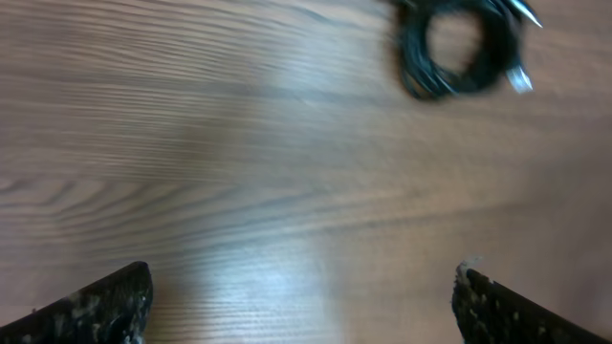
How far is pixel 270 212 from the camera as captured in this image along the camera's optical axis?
298 mm

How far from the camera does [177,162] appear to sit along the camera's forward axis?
0.274m

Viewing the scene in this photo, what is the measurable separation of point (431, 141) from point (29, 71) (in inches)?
13.80

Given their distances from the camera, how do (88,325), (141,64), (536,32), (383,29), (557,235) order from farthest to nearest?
(557,235)
(536,32)
(383,29)
(141,64)
(88,325)

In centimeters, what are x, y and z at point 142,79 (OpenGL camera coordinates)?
(-13.7, 7.7, -25.5)

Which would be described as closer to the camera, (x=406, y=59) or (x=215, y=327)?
(x=406, y=59)

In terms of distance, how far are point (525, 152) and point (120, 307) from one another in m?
0.376

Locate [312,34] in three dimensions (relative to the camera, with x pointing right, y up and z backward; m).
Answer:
(0.004, 0.119, -0.267)

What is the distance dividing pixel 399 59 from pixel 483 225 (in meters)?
0.202

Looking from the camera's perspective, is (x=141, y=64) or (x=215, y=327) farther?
(x=215, y=327)

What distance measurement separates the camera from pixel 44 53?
0.240 meters

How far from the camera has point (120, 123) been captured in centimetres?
26.0

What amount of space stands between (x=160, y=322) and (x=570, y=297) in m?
0.480

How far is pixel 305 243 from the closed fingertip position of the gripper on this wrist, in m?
0.219

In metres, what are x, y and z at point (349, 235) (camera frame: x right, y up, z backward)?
(0.043, -0.064, -0.317)

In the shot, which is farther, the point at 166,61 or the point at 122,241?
the point at 122,241

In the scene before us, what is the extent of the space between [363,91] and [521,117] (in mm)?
171

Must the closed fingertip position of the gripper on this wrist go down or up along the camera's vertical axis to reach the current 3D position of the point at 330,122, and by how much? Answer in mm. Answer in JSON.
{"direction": "up", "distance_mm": 80}

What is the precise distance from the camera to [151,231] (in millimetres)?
285

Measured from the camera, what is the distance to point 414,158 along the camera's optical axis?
30.7 centimetres

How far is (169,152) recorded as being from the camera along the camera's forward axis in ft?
0.890

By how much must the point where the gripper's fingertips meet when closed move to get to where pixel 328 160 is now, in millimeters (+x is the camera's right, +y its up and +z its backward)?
(21, 46, -199)

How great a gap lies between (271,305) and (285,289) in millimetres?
23

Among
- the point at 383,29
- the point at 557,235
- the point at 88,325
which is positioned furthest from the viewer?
the point at 557,235

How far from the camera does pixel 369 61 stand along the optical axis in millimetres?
279

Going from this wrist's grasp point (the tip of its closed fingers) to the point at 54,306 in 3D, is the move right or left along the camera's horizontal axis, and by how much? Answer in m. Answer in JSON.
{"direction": "left", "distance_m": 0.053}

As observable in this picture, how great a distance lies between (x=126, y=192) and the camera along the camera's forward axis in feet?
0.896
